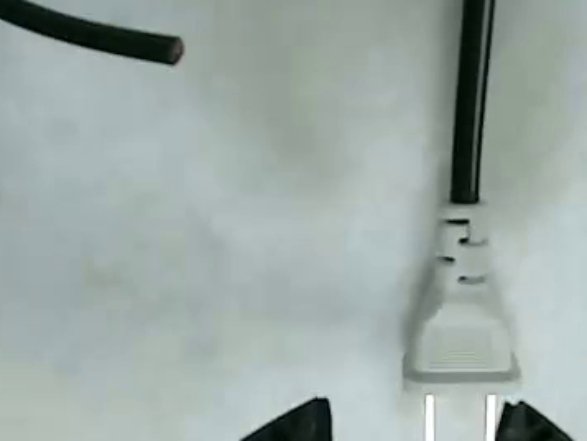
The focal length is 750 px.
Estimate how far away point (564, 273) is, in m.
0.150
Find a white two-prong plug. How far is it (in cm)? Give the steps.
Position in the image: (459, 344)
Edges: (413, 325), (507, 325)
Apparent size = 507 - 413 = 94 px
Actual size ≈ 1.9 cm
Depth = focal length * actual size / apparent size = 750 * 1.9 / 94 = 15.2 cm
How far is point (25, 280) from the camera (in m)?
0.154
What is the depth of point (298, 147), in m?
0.140
